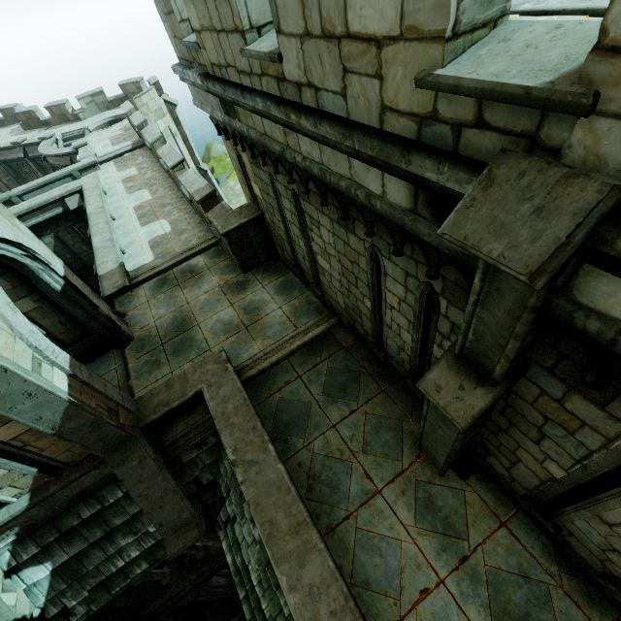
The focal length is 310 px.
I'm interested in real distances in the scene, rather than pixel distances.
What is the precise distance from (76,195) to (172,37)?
13223 mm

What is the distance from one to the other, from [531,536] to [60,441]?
7.37m

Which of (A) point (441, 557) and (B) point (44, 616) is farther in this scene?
(B) point (44, 616)

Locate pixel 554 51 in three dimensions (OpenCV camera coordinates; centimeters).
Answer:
(126, -134, 161)

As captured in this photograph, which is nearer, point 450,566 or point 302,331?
point 450,566

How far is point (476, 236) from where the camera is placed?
5.86ft

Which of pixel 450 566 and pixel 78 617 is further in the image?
pixel 78 617

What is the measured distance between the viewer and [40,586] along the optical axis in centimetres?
588

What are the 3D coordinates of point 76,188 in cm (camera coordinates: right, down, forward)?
(-1183, -615, 1567)

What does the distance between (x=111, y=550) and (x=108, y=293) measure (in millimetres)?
6467

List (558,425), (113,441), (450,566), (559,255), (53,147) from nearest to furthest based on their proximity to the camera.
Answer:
(559,255), (558,425), (450,566), (113,441), (53,147)

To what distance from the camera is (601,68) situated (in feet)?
4.31

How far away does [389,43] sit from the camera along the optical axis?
6.93 feet

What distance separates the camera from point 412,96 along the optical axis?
7.11 feet

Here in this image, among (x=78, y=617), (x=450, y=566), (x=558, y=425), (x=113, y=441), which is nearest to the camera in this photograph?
(x=558, y=425)

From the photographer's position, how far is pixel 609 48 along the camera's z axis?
1266 mm

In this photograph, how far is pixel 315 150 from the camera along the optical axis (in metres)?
3.71

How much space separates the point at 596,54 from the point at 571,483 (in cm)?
384

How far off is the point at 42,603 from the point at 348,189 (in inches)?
361

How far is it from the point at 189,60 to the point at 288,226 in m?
3.67

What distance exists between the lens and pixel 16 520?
5641mm

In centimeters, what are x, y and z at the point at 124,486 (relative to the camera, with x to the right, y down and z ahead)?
(-339, 321, 567)

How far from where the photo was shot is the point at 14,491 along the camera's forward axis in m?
5.29
